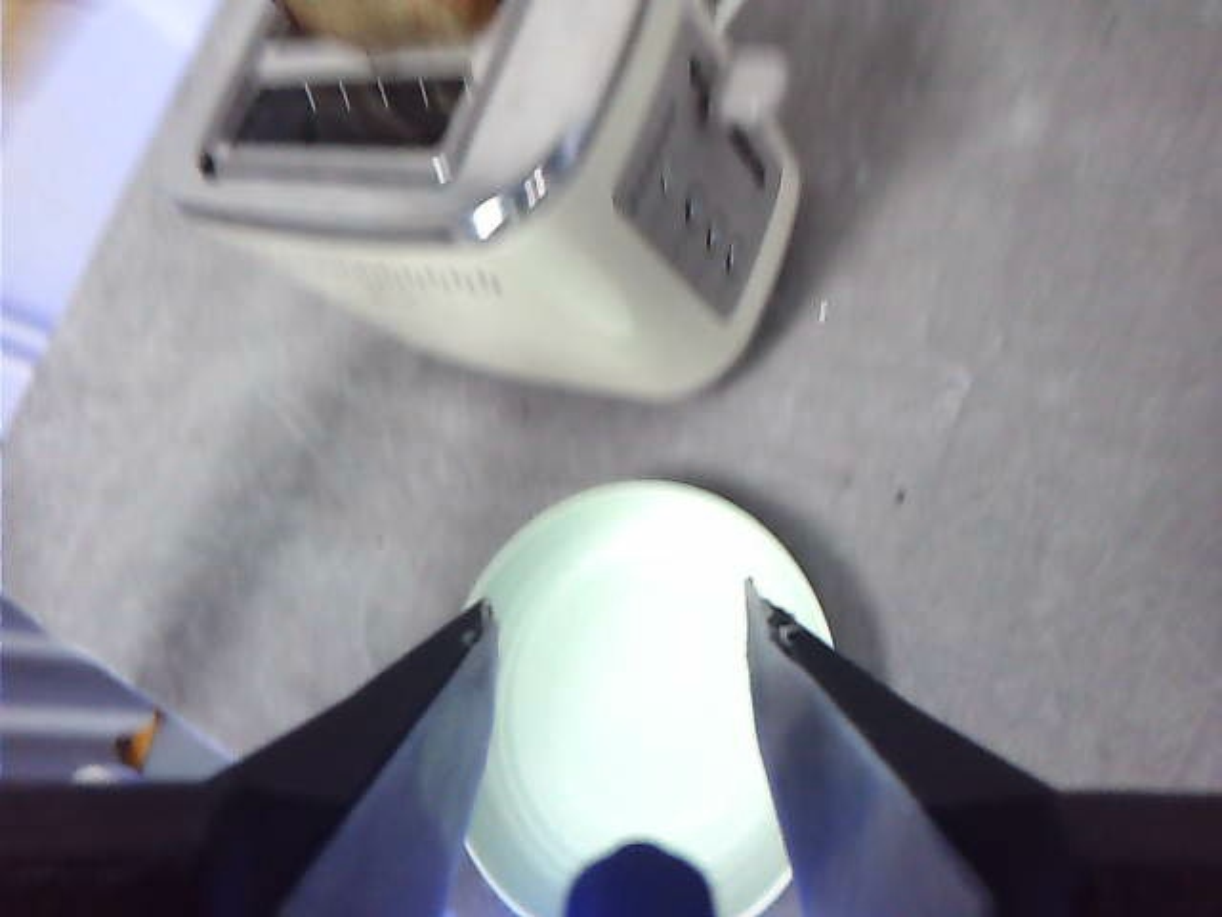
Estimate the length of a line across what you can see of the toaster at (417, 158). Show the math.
True size ≈ 28.8 cm
Opposite edges: (188, 122), (793, 219)
Apparent size = √((793 − 188)² + (219 − 122)²) = 613 px
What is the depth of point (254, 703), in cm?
52.6
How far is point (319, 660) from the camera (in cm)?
51.2
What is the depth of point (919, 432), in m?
0.38
